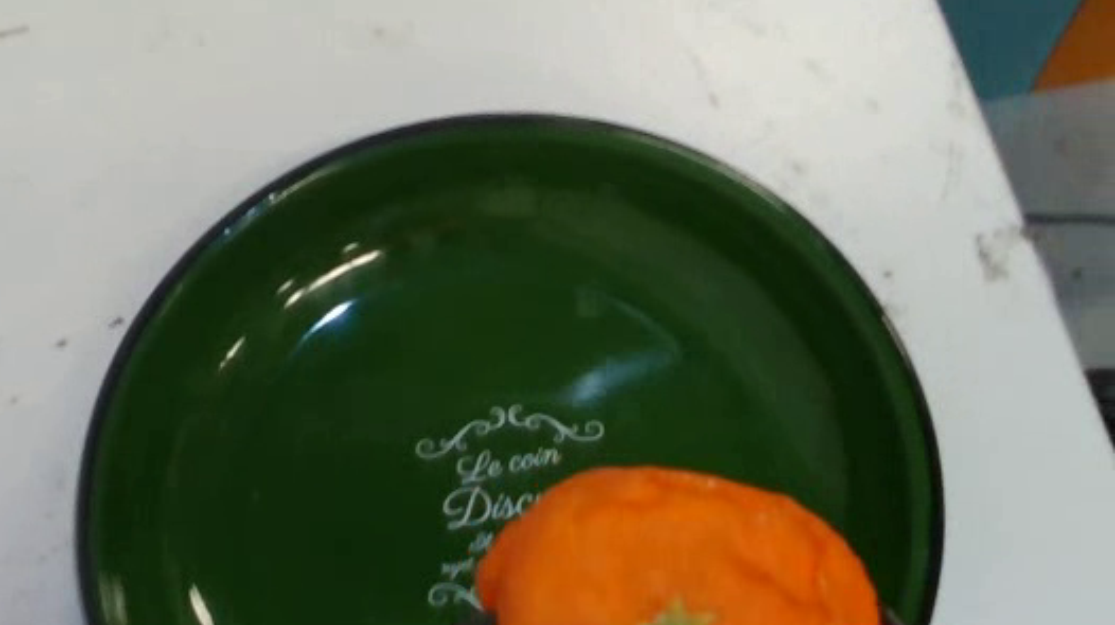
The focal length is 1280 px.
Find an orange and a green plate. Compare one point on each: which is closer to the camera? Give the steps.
Orange: pixel (687, 621), depth ≈ 15.8 cm
Green plate: pixel (463, 314), depth ≈ 38.1 cm
Comparison: 15.8 < 38.1
Closer: orange
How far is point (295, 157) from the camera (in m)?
0.411
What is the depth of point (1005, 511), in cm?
35.0
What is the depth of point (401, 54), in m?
0.421
